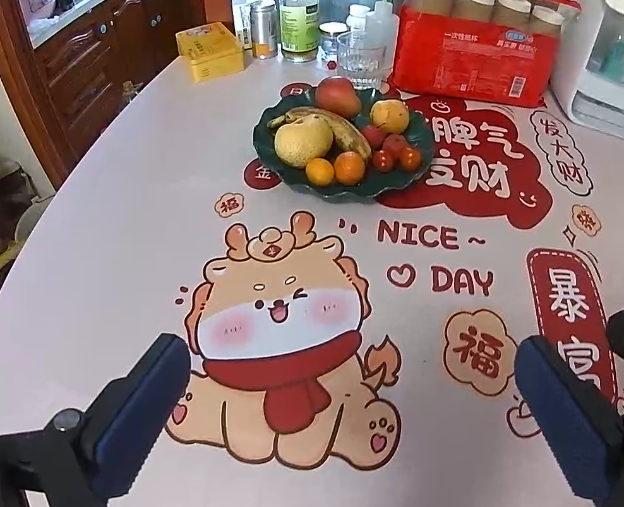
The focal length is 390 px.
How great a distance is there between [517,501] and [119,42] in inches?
76.88

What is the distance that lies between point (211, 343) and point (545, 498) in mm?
343

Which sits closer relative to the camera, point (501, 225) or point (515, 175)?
point (501, 225)

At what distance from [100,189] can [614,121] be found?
886 mm

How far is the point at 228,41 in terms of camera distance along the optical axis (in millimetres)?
647

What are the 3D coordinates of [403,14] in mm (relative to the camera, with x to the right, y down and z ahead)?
(135, -367, 502)

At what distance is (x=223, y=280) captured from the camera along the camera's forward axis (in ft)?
1.30

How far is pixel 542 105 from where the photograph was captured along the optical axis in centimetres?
60.4

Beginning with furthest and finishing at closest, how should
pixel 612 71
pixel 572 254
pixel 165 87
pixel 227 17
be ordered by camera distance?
pixel 227 17
pixel 165 87
pixel 612 71
pixel 572 254

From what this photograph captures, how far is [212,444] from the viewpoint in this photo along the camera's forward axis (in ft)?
0.98

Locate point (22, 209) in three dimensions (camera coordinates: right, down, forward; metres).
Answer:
(-1.157, -0.150, 1.220)

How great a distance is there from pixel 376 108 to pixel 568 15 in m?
0.40

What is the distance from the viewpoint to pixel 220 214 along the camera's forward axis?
1.474ft

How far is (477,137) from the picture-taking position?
536 mm

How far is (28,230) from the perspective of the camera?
1.19 metres

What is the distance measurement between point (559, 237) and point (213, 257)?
418mm

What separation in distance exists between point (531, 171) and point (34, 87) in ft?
4.58

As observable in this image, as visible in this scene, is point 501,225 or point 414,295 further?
point 501,225

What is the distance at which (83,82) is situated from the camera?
4.170 feet

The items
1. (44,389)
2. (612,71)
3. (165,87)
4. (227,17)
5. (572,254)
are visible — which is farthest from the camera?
(227,17)

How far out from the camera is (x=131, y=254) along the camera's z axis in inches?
16.42

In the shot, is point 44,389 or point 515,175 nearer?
point 44,389

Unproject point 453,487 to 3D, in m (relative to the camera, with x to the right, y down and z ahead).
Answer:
(0.112, 0.199, 0.268)
